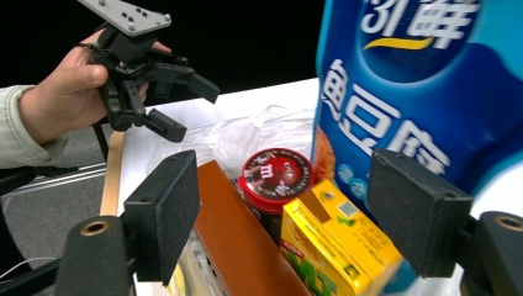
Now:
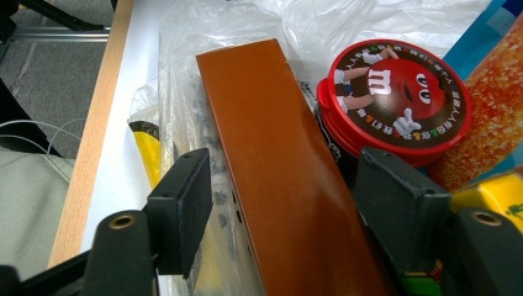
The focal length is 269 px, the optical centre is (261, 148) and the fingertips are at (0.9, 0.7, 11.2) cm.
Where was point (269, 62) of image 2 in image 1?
[212, 173]
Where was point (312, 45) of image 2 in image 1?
[235, 156]
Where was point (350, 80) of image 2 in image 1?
[252, 174]
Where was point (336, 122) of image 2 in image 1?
[250, 197]
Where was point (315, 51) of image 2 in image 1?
[237, 160]
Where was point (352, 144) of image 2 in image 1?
[263, 206]
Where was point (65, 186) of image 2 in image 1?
out of view
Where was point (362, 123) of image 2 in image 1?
[261, 194]
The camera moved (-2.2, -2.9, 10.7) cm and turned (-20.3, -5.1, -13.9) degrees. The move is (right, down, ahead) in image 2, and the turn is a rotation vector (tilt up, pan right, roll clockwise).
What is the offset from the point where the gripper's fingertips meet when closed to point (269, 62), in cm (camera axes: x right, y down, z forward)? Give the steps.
Match in image 1: (212, 173)
Lens distortion: small
Without the rotation = (212, 173) rotated by (20.3, 5.1, 13.9) degrees = (242, 67)
Parallax in x = 242 − 269 = -27 px
Pixels from centre = 242 − 261 = -19 px
Depth = (focal length × move right − pixels from centre × move ahead) ÷ parallax = (269 × (-2.2) − (-19) × 10.7) ÷ (-27) = (-591.8 − (-203.3)) ÷ (-27) = -388.5 ÷ (-27) = 14.4 cm
Right of the camera = (x − centre x) × depth ÷ focal length = (269 − 261) × 14.4 ÷ 269 = 0.4 cm
Down from the camera = (y − centre y) × depth ÷ focal length = (62 − 148) × 14.4 ÷ 269 = -4.6 cm
Offset = (right, down, depth) − fingertips = (0.4, -4.6, 14.4) − (0.9, 0.7, 11.2) = (-0.5, -5.3, 3.2) cm
Would closing now pinch that exact spot? no
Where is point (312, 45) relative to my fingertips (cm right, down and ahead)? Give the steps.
Match in image 1: (235, 156)
Lens distortion: small
Without the rotation = (235, 156) rotated by (20.3, 5.1, 13.9) degrees = (269, 55)
Parallax in x = 269 − 312 = -43 px
Pixels from centre = 269 − 261 = 8 px
Depth = (focal length × move right − pixels from centre × move ahead) ÷ parallax = (269 × (-2.2) − 8 × 10.7) ÷ (-43) = (-591.8 − 85.6) ÷ (-43) = -677.4 ÷ (-43) = 15.8 cm
Right of the camera = (x − centre x) × depth ÷ focal length = (312 − 261) × 15.8 ÷ 269 = 3.0 cm
Down from the camera = (y − centre y) × depth ÷ focal length = (45 − 148) × 15.8 ÷ 269 = -6.0 cm
Offset = (right, down, depth) − fingertips = (3.0, -6.0, 15.8) − (0.9, 0.7, 11.2) = (2.1, -6.7, 4.6) cm
Would closing now pinch that exact spot? no
